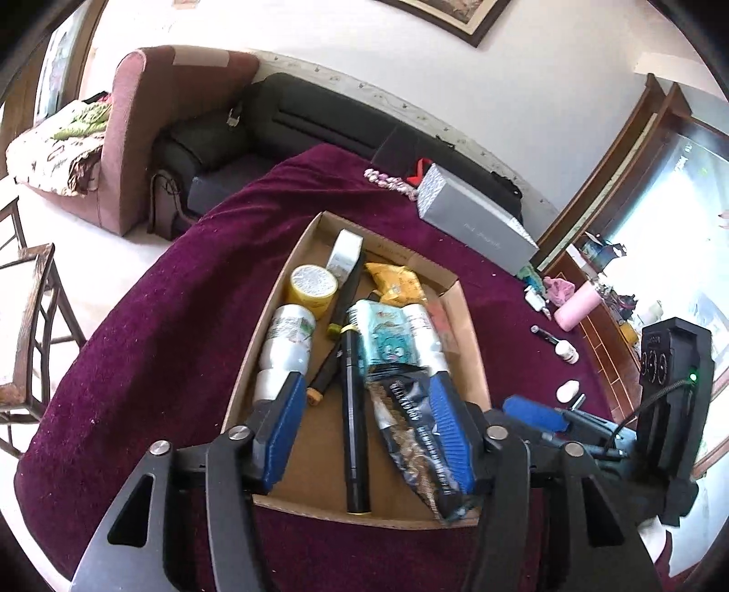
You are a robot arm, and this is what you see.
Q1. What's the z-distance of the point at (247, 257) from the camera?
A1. Close to 24.3 centimeters.

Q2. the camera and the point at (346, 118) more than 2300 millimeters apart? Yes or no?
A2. no

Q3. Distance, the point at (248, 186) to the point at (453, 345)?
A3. It's about 32.5 centimeters.

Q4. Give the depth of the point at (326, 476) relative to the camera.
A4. Roughly 15.5 centimeters.

